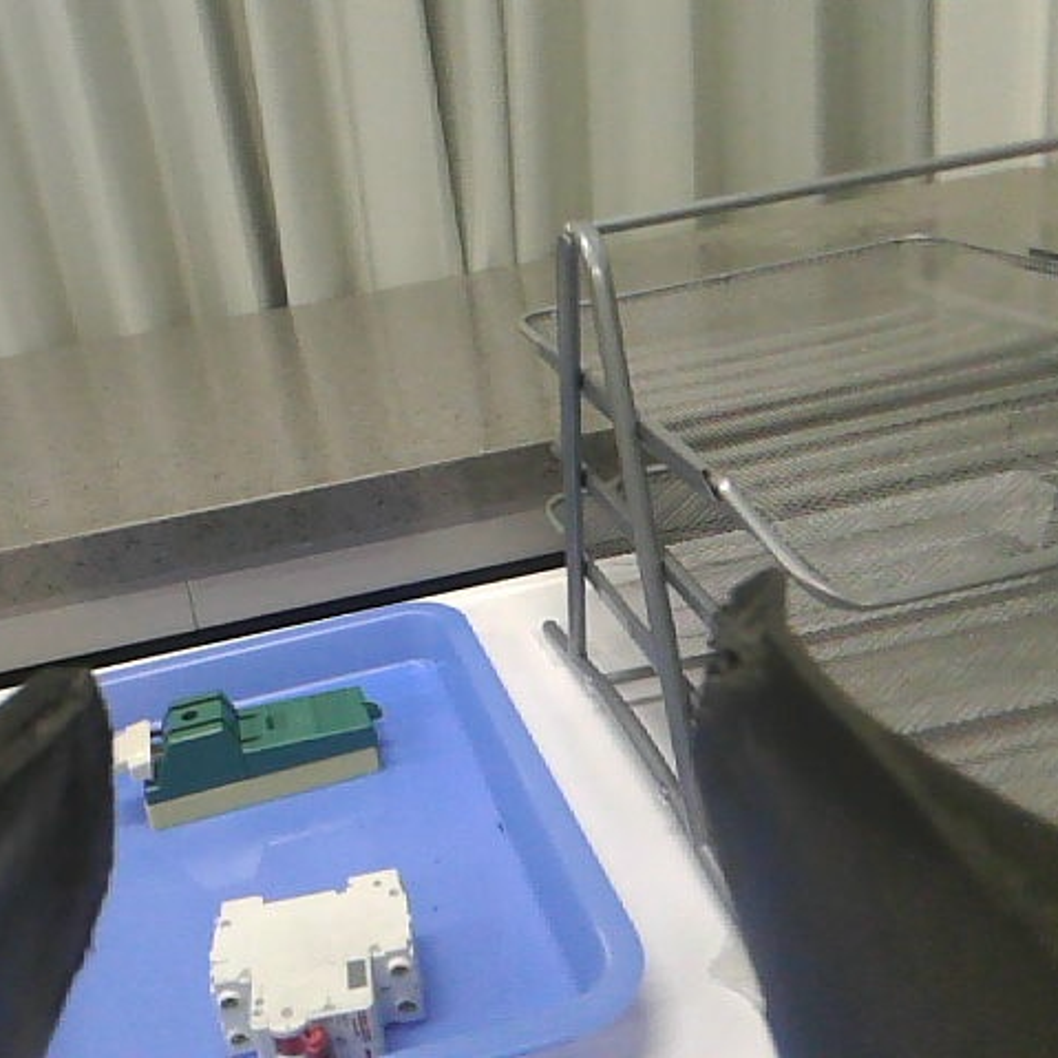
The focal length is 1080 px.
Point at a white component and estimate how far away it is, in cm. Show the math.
Pixel: (316, 961)
Edges: (210, 990), (415, 958)
Apparent span = sqrt((415 - 210)^2 + (990 - 958)^2) = 207 px
Actual span ≈ 7.5 cm
Distance = focal length * actual span / apparent span = 1080 * 7.5 / 207 = 39.1 cm
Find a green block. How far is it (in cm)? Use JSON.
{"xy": [257, 749], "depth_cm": 53.9}
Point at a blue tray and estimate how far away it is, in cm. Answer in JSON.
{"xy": [546, 858], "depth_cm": 45.7}
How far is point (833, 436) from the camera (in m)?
0.501
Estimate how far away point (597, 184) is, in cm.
125.2
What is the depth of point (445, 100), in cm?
117.3
